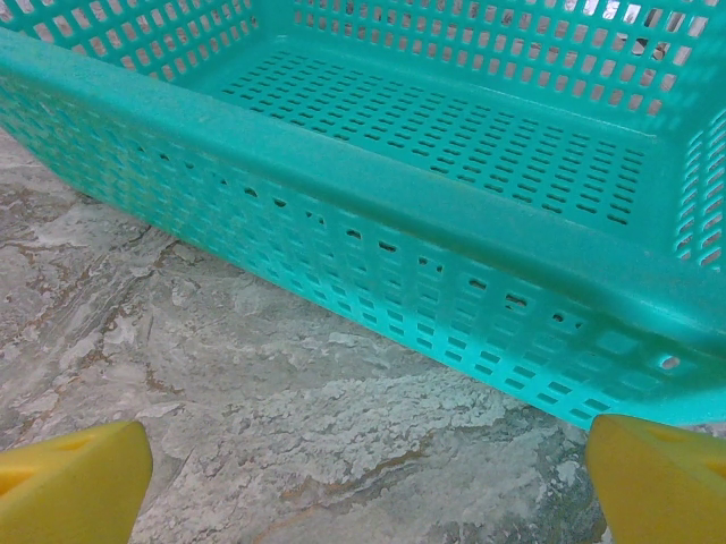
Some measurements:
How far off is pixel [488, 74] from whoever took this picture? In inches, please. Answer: 11.0 in
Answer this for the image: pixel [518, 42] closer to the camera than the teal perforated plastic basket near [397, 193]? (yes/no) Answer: No
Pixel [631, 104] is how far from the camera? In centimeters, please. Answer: 25.2 cm
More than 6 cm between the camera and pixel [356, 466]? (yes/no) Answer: Yes
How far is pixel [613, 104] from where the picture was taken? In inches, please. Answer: 10.0 in
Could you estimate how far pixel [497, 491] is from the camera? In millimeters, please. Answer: 141 mm
